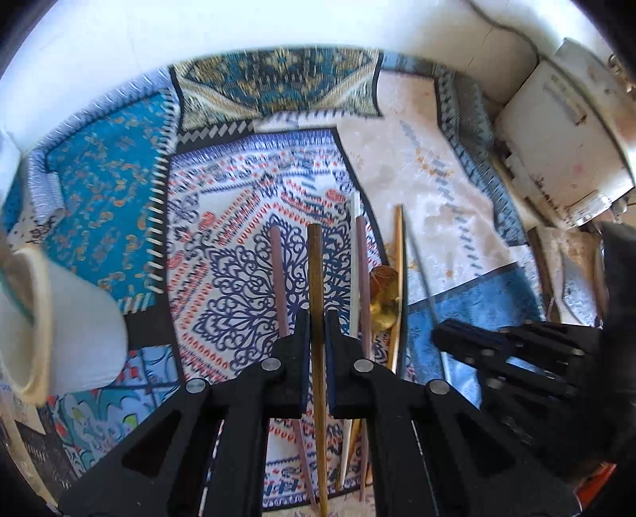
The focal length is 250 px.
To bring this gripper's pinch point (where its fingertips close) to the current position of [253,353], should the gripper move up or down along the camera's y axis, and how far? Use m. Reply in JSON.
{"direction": "down", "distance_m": 0.032}

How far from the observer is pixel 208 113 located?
8.75 inches

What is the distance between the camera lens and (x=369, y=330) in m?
0.161

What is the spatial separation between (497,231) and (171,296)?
33.6cm

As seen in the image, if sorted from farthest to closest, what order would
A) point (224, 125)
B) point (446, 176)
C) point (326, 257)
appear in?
point (446, 176), point (224, 125), point (326, 257)

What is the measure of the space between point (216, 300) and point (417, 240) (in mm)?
174

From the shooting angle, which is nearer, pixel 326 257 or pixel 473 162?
pixel 326 257

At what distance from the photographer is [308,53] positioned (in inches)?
7.93

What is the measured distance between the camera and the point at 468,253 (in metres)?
0.214

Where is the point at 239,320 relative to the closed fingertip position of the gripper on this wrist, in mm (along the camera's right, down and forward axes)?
(-55, 10, 30)

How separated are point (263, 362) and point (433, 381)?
59 mm

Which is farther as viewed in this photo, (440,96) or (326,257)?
(440,96)

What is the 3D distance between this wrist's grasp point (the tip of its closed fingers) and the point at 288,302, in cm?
4.6

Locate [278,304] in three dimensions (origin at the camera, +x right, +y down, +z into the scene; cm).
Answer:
(-2.8, 3.4, 16.8)

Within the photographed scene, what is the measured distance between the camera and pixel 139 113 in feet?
0.647

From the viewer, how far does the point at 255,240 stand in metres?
0.182

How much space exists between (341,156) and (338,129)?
0.126 ft

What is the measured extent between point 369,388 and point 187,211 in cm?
18.6

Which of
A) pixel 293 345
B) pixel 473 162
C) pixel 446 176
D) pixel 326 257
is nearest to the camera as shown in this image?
pixel 293 345

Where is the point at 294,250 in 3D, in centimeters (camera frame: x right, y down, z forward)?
(-1.8, -0.4, 18.4)

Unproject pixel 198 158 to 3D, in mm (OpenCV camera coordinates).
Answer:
(-115, -94, 200)

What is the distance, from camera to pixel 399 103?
10.69 inches

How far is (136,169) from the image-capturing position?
0.606 feet

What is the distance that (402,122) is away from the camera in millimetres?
267

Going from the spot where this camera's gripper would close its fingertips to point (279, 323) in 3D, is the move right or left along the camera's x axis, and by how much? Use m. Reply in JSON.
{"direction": "left", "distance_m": 0.027}

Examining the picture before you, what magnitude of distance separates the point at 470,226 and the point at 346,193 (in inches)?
5.52

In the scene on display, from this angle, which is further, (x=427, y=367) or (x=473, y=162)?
(x=473, y=162)
